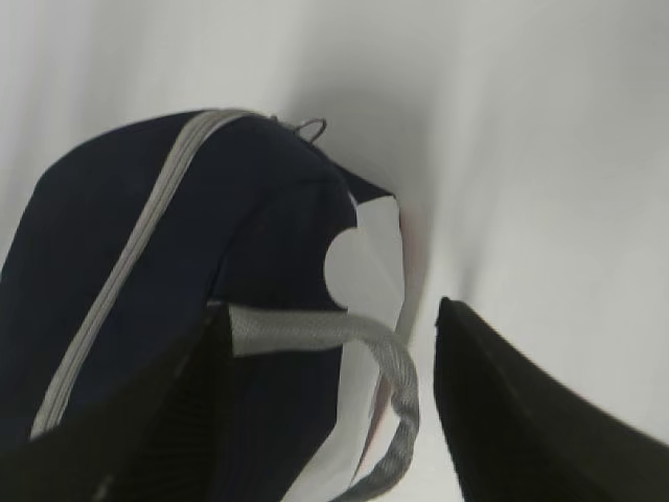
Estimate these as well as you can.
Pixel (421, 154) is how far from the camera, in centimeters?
approximately 36.2 centimeters
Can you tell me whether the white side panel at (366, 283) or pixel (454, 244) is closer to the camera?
the white side panel at (366, 283)
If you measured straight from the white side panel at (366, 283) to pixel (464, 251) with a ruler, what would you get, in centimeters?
approximately 9.9 centimeters
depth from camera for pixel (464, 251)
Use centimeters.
approximately 34.7 centimeters
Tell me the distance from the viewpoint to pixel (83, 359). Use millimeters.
approximately 189 millimeters
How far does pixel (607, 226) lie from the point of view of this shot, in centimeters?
approximately 31.3 centimeters
